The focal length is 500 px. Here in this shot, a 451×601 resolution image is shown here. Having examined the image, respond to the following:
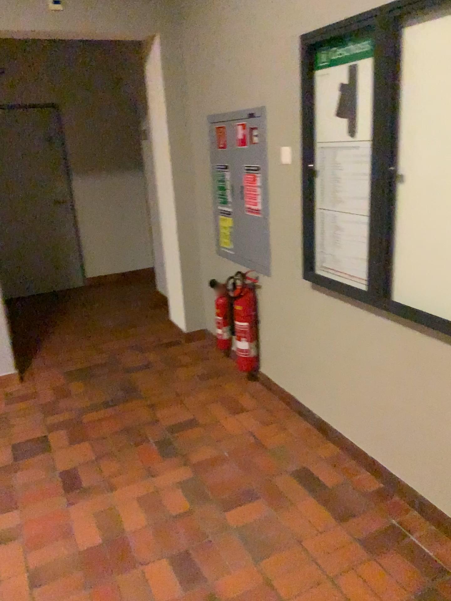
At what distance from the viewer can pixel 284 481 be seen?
2.40 m

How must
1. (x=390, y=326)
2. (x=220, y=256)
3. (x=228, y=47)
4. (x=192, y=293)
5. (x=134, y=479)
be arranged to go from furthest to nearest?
(x=192, y=293) > (x=220, y=256) > (x=228, y=47) > (x=134, y=479) > (x=390, y=326)

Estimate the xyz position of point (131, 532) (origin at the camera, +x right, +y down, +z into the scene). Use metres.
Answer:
(-0.40, 1.03, 2.14)

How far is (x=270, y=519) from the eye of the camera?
7.11ft

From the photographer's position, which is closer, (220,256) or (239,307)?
(239,307)

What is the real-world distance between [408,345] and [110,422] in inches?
71.4

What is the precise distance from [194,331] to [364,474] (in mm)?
2056

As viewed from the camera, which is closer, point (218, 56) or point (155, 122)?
point (218, 56)

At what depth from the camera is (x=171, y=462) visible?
258 cm

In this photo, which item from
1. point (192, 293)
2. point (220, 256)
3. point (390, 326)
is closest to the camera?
point (390, 326)

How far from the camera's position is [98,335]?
14.3 feet

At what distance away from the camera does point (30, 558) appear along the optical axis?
6.68ft

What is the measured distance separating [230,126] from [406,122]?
1519 millimetres

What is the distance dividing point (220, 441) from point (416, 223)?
158cm

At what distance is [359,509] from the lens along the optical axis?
2.18m

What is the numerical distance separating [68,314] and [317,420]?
2965mm

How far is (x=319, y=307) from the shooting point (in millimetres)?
2590

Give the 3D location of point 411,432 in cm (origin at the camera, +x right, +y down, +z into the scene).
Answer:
(79, 58, 210)

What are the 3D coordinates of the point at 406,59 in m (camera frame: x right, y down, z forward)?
(0.65, -0.84, 1.77)

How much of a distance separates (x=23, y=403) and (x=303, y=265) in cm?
204

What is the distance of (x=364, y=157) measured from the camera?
207 centimetres

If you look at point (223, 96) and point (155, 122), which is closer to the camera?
point (223, 96)

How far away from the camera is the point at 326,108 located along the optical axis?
7.25 feet
